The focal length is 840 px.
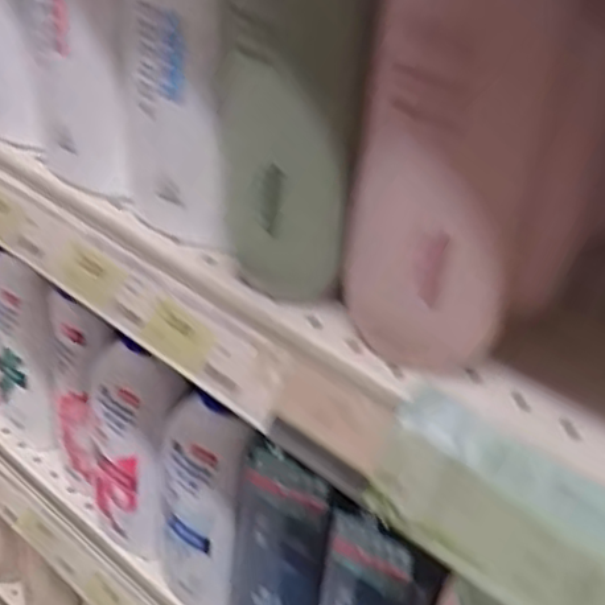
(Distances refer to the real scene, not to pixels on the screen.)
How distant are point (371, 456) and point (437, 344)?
0.056 metres

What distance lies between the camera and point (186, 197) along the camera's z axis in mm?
433

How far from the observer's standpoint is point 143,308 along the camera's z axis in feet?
1.425

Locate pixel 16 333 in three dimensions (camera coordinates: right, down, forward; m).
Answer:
(-0.223, 0.026, 0.678)

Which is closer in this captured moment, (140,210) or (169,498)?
(140,210)

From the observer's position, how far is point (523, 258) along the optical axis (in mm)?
342

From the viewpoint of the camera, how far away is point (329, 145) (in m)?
0.349

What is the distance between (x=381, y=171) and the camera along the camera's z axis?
0.339m

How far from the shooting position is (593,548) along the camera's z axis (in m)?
0.289

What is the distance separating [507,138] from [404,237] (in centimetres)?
5.4

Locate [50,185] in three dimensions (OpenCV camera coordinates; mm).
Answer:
(-141, -65, 497)

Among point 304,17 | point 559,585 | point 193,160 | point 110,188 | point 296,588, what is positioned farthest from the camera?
point 296,588

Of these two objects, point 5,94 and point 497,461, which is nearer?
point 497,461

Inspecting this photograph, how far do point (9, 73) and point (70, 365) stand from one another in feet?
0.718

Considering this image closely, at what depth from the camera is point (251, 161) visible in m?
0.379

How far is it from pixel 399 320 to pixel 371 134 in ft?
0.251

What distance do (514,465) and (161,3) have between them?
0.257 meters

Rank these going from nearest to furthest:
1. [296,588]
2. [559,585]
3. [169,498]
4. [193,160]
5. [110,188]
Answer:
[559,585] < [193,160] < [110,188] < [296,588] < [169,498]

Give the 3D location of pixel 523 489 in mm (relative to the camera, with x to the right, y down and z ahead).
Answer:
(82, 69, 305)

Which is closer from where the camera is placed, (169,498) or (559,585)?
(559,585)

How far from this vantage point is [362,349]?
0.380 metres

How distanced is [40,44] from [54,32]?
20 mm

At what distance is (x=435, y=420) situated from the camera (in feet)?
1.092
